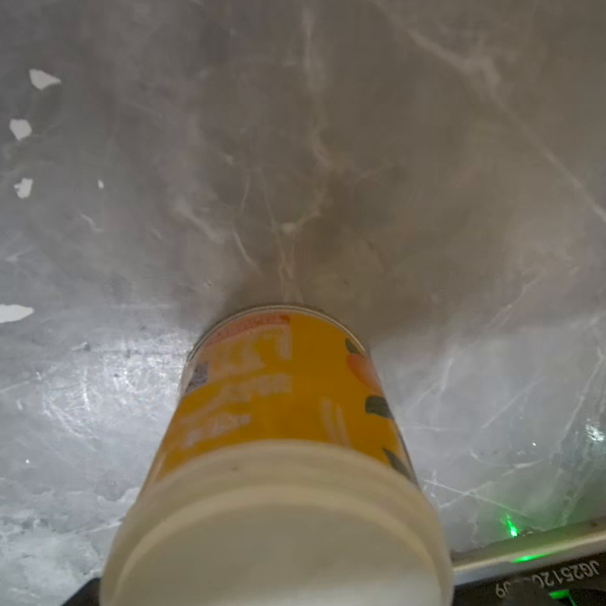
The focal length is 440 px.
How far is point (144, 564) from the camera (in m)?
0.07
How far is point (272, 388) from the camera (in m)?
0.10
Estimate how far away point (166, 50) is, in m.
0.11
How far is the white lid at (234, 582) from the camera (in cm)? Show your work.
True span: about 6.2 cm
Edges: (102, 582), (450, 582)
Span in pixels = 450 - 102 = 348 px
Depth = focal length * true span / span in pixels = 440 * 6.2 / 348 = 7.8 cm
